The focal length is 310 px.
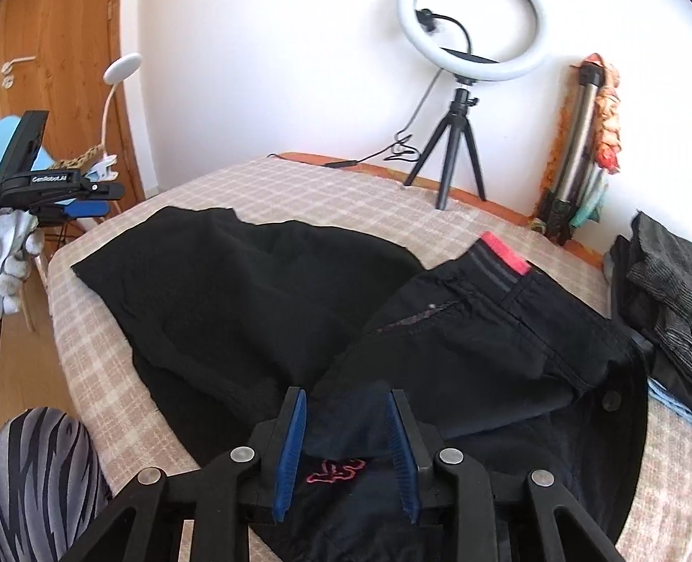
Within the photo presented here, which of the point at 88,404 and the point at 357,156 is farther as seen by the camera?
the point at 357,156

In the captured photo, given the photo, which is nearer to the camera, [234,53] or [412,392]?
[412,392]

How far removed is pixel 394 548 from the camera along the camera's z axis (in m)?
0.11

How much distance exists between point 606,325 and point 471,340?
0.10m

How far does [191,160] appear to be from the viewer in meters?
1.17

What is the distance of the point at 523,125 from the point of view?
0.41 metres

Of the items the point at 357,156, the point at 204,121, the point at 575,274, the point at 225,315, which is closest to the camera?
the point at 225,315

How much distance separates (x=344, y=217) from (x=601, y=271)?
38.7cm

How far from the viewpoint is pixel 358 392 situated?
169 mm

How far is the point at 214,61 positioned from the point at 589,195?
1.08 m

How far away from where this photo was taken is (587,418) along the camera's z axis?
6.38 inches

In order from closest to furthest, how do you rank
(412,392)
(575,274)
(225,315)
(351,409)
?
(351,409), (412,392), (225,315), (575,274)

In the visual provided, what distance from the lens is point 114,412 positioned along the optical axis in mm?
173

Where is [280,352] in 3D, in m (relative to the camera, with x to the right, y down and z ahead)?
(-0.046, 0.050, 0.212)

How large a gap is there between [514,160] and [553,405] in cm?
42.0

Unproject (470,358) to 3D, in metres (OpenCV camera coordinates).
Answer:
(0.088, 0.053, 0.204)

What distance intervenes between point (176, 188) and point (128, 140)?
1305 mm

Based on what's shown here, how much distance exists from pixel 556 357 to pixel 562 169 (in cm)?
33.2

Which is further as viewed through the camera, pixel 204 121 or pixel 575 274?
pixel 204 121

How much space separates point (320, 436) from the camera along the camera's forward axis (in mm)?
150

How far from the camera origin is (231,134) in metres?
0.91

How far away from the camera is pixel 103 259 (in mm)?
332

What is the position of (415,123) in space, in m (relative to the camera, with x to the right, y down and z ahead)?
(0.131, -0.302, 0.533)
